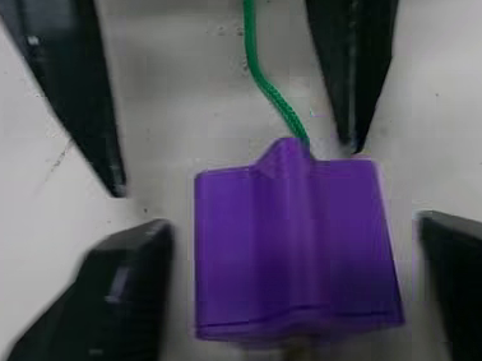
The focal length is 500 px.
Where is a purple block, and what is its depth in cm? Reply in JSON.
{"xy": [292, 244], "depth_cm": 8.1}
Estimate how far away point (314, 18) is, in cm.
10.6
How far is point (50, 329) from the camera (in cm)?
6.9
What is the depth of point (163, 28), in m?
0.13
